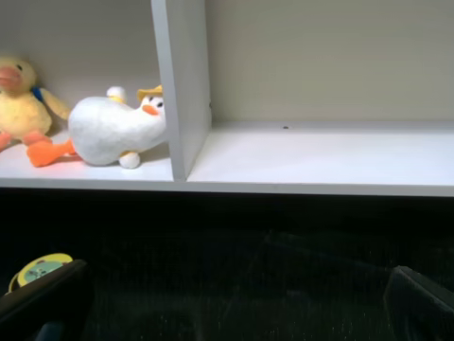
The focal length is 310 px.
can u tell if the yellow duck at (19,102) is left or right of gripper left
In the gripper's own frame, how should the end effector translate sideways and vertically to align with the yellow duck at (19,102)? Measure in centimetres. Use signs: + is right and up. (-29.4, -3.5)
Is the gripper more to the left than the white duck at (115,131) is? no
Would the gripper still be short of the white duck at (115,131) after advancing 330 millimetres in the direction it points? no
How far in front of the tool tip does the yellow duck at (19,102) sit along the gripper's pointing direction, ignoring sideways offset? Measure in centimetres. 31.8
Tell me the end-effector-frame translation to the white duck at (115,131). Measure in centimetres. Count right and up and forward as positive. (-13.8, -4.4, 24.0)
